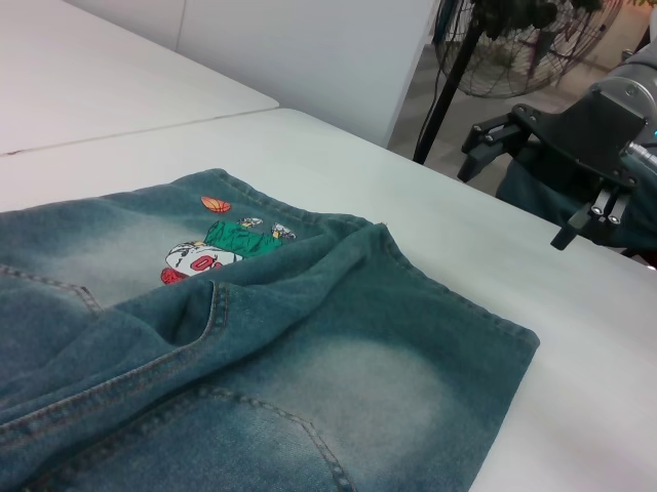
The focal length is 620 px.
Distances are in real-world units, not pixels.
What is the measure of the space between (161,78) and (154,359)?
2.036ft

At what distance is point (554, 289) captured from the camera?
24.74 inches

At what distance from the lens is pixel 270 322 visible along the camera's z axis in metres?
0.395

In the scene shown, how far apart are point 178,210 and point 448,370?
0.252m

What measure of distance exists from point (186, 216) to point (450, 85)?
126.3 cm

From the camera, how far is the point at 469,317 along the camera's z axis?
51.1 cm

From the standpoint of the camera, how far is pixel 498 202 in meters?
0.825

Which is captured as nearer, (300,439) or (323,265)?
(300,439)

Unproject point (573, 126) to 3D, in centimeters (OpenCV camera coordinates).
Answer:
(19.1, -9.4, 48.0)

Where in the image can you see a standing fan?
[513, 42]

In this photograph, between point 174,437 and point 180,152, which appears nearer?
point 174,437

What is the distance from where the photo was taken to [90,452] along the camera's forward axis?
0.959ft

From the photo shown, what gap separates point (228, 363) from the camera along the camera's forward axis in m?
0.357

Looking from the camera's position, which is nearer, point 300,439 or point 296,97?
point 300,439

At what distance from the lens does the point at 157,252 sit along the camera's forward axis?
46.1 cm

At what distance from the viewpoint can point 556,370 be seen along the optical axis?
0.490 meters

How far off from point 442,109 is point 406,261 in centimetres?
119.2

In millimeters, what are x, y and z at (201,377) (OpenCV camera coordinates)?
(-67, 71, 348)
